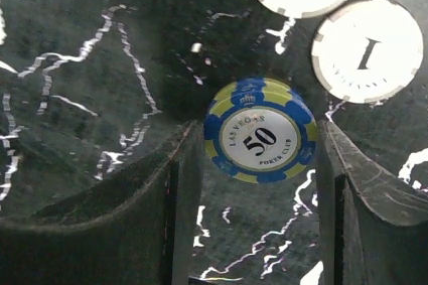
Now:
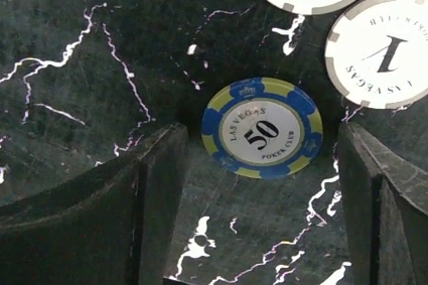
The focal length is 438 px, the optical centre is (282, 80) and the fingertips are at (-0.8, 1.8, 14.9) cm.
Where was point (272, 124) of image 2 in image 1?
[270, 132]
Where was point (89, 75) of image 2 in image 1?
[103, 69]
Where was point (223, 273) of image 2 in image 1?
[215, 263]
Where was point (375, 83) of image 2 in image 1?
[355, 79]
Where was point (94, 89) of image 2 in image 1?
[106, 82]
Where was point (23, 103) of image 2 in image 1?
[41, 94]
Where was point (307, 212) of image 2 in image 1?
[294, 202]
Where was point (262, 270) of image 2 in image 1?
[251, 260]
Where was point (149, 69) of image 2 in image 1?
[158, 65]
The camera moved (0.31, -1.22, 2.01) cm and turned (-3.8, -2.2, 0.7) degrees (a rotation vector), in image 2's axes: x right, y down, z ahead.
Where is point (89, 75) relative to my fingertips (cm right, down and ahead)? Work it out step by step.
In image 1: (103, 69)
Lens distortion: small
Corrected for the turn = (103, 69) rotated by (3.8, 2.2, -0.7) degrees = (121, 42)
Parallax in y = 42 − 75 = -33 px
Pixels from centre = 42 − 80 = -38 px
Depth = (focal length × move down − pixels from centre × move ahead) ÷ parallax = (438 × (-1.22) − (-38) × 2.01) ÷ (-33) = (-534.36 − (-76.38)) ÷ (-33) = -457.98 ÷ (-33) = 13.9 cm
Right of the camera = (x − centre x) × depth ÷ focal length = (89 − 282) × 13.9 ÷ 438 = -6.1 cm
Down from the camera = (y − centre y) × depth ÷ focal length = (75 − 80) × 13.9 ÷ 438 = -0.2 cm
Offset = (right, down, depth) − fingertips = (-6.1, -0.2, 13.9) − (-0.8, 1.8, 14.9) = (-5.3, -2.0, -1.0) cm
Between the fingers? no
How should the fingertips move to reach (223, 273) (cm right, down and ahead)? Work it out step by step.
In image 1: (215, 263)
Lens distortion: small
Corrected for the turn = (215, 263) rotated by (3.8, 2.2, -0.7) degrees = (236, 230)
Parallax in y = 230 − 273 = -43 px
Pixels from centre = 230 − 80 = 150 px
Depth = (focal length × move down − pixels from centre × move ahead) ÷ parallax = (438 × (-1.22) − 150 × 2.01) ÷ (-43) = (-534.36 − 301.5) ÷ (-43) = -835.86 ÷ (-43) = 19.4 cm
Right of the camera = (x − centre x) × depth ÷ focal length = (223 − 282) × 19.4 ÷ 438 = -2.6 cm
Down from the camera = (y − centre y) × depth ÷ focal length = (273 − 80) × 19.4 ÷ 438 = 8.5 cm
Offset = (right, down, depth) − fingertips = (-2.6, 8.5, 19.4) − (-0.8, 1.8, 14.9) = (-1.8, 6.7, 4.5) cm
Between the fingers? no
